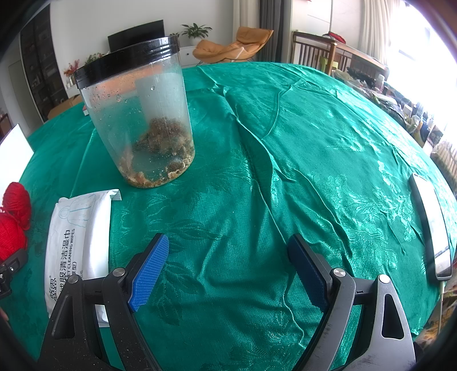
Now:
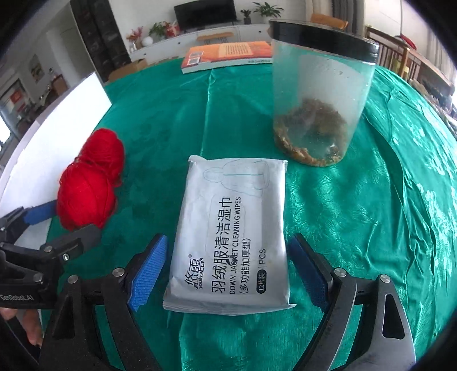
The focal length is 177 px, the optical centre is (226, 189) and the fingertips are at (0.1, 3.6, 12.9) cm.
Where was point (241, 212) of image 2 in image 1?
[73, 240]
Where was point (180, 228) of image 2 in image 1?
[47, 256]
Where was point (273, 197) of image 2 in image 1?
[90, 226]
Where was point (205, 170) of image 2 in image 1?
[60, 210]
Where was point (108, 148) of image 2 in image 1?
[16, 198]
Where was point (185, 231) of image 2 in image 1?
[47, 258]
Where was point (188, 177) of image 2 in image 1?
[52, 216]
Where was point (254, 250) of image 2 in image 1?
[78, 271]
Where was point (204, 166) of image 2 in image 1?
[61, 206]
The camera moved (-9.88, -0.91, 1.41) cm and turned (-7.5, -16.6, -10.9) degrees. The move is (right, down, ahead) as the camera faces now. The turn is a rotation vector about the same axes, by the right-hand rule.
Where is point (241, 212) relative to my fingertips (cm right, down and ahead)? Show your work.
In image 1: (73, 240)
Lens distortion: too large to triangulate
Estimated depth: about 11.3 cm
Right of the camera = (x - centre x) * depth / focal length = (241 - 226) * 11.3 / 177 = 1.0 cm
Down from the camera = (y - centre y) * depth / focal length = (212 - 189) * 11.3 / 177 = 1.5 cm
From the fingertips = (right, down, depth) - fingertips = (1.0, 1.5, 11.3) - (0.1, 3.6, 12.9) = (0.9, -2.1, -1.6) cm
Between the fingers? no
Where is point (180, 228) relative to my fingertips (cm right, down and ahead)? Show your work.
In image 1: (47, 256)
Lens distortion: too large to triangulate
Estimated depth: about 11.3 cm
Right of the camera: about -3.1 cm
Down from the camera: about 2.6 cm
From the fingertips = (right, down, depth) - fingertips = (-3.1, 2.6, 11.3) - (0.1, 3.6, 12.9) = (-3.2, -1.0, -1.6) cm
Between the fingers? maybe
